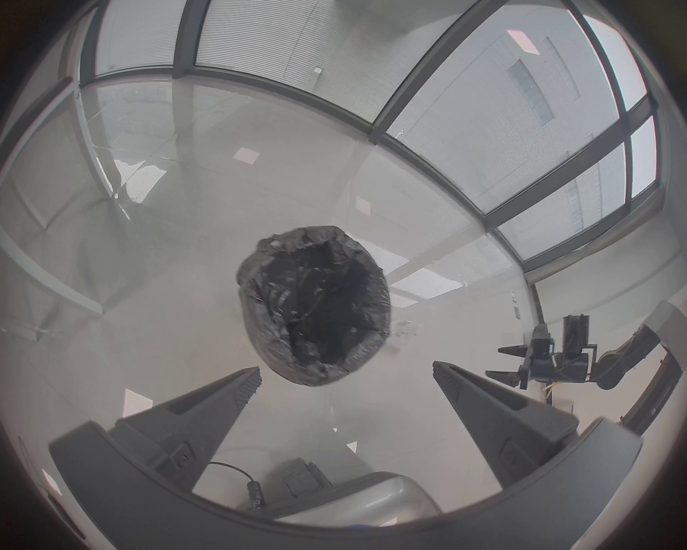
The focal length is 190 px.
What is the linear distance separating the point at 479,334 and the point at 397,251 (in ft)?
2.26

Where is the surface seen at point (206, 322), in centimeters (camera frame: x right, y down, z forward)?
(-31.7, 10.5, 36.0)

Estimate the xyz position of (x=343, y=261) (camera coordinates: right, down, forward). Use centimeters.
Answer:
(0.0, -2.6, 31.3)

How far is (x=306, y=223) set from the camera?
594 millimetres

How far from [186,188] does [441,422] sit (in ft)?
3.97

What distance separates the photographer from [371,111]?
97.2cm

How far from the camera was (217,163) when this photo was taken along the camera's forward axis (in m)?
0.50

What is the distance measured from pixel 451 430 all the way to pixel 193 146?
150.5 centimetres

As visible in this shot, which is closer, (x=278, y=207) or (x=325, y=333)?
(x=325, y=333)

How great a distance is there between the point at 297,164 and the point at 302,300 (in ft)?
2.02

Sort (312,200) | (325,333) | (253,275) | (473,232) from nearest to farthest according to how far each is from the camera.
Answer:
(253,275) < (325,333) < (312,200) < (473,232)

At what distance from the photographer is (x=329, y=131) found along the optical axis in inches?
35.16

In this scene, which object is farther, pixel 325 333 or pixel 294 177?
pixel 294 177

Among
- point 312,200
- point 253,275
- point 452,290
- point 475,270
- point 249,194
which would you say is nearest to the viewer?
point 253,275

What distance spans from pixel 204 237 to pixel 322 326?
395 mm

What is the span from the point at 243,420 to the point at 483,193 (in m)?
2.10

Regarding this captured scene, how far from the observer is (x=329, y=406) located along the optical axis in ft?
1.37

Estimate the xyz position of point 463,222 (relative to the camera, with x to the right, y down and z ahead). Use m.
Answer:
(0.961, -0.436, 1.284)

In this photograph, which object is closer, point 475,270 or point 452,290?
point 452,290

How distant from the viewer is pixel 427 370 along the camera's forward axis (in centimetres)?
60.6

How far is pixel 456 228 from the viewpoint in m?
1.16

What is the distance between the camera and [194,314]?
35.2cm

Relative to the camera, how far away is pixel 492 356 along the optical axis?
0.86 metres
